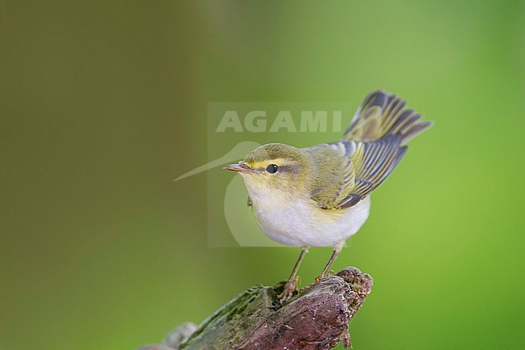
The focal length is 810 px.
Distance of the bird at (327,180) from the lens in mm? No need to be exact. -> 297
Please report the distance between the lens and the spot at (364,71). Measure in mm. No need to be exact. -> 427
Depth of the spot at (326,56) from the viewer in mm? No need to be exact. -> 442
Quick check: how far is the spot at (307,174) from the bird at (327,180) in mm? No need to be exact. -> 12
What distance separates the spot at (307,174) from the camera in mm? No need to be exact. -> 288
